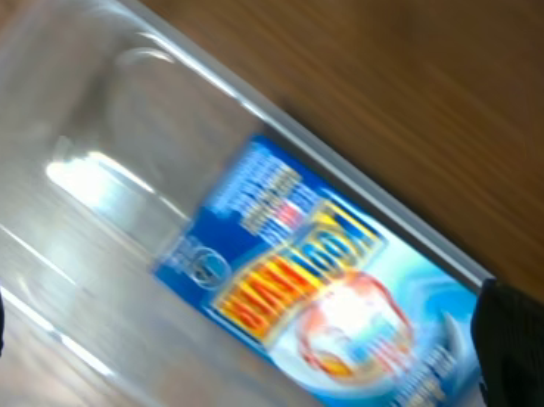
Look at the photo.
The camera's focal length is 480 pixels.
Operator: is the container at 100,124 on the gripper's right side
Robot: no
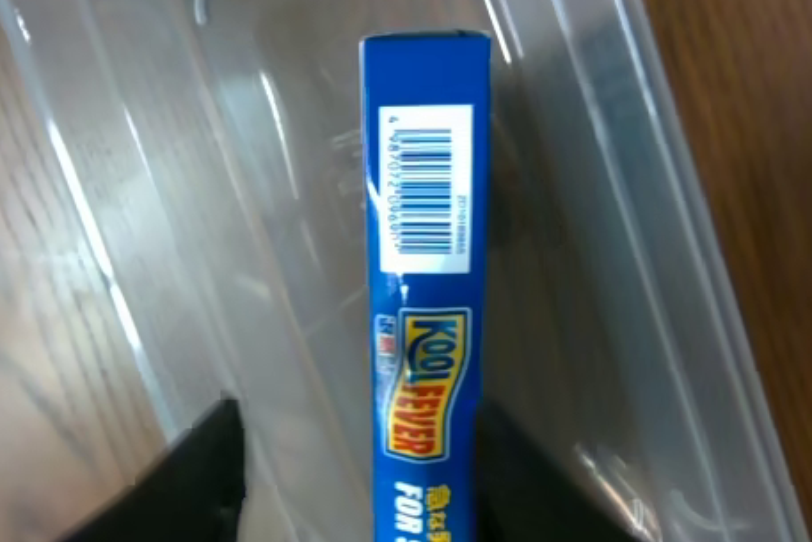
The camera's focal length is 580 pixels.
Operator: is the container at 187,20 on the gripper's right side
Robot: no
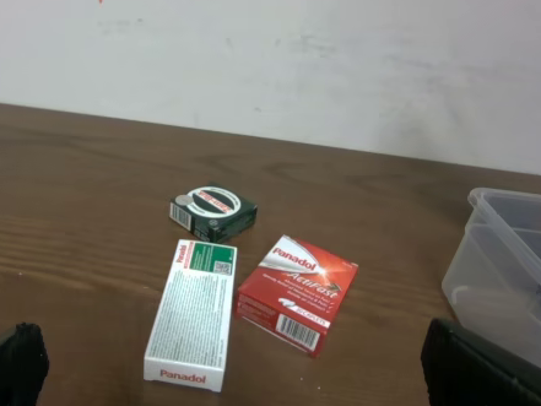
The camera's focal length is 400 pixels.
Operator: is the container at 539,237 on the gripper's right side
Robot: yes
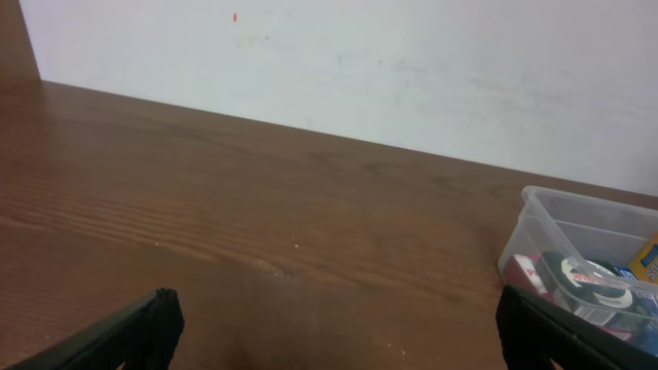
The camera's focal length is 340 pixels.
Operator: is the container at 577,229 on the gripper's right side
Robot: yes
